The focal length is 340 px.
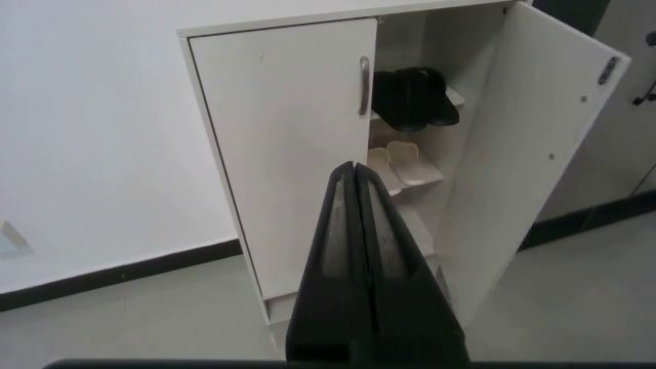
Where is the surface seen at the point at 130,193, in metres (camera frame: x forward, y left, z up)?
(0.764, 0.444, -0.011)

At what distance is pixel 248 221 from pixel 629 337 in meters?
0.962

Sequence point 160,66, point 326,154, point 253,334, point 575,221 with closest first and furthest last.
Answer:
point 326,154
point 160,66
point 253,334
point 575,221

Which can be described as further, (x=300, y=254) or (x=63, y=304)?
(x=63, y=304)

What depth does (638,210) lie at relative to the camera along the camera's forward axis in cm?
109.9

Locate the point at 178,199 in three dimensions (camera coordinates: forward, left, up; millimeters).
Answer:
(812, 355, -26)

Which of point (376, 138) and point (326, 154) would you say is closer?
point (326, 154)

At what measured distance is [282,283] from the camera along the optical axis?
2.318 ft

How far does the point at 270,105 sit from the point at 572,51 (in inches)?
15.36

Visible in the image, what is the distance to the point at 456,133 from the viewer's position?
2.223 feet

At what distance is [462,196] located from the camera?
713 millimetres

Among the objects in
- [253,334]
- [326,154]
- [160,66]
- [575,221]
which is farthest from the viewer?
[575,221]

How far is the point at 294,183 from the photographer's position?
532mm

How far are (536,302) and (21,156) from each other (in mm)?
1216

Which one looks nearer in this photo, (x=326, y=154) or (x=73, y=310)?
(x=326, y=154)

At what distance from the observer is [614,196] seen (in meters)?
0.967

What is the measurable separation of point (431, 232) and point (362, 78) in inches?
21.86

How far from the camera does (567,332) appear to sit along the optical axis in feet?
2.716

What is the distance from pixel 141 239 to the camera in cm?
85.9

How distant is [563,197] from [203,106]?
0.886 m

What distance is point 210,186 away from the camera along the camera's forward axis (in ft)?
2.660

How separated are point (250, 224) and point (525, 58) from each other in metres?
0.487

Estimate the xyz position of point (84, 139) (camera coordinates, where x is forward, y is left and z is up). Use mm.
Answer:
(658, 473, 95)
